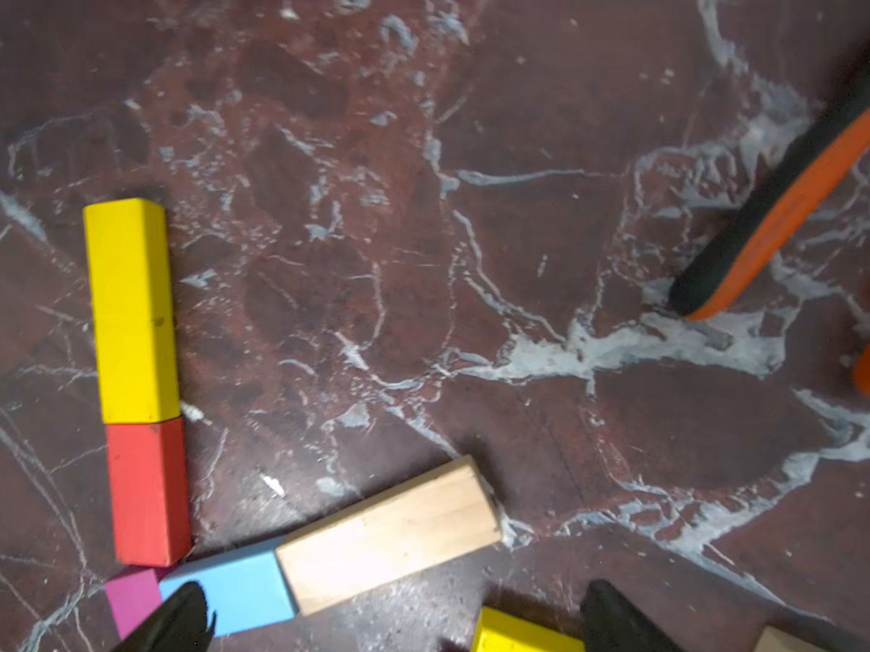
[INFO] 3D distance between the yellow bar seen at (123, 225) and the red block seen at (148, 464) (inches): 4
